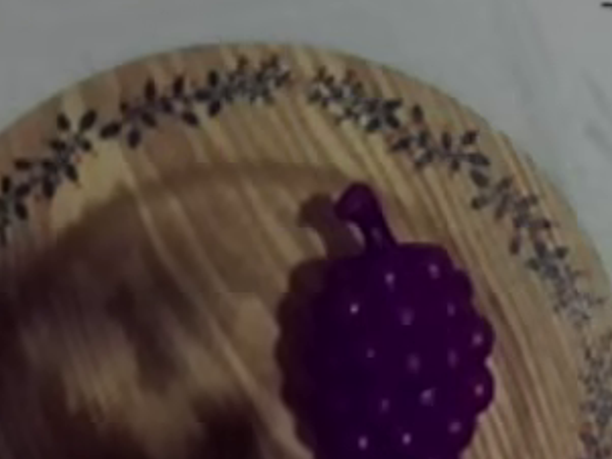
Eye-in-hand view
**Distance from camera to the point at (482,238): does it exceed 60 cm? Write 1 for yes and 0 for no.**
0

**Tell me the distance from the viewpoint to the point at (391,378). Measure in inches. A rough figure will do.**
13 in

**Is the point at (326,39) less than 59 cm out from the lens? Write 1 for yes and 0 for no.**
1

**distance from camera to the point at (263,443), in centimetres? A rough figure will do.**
34 cm

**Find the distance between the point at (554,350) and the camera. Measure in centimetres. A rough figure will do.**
36 cm

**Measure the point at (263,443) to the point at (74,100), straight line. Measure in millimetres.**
180 mm

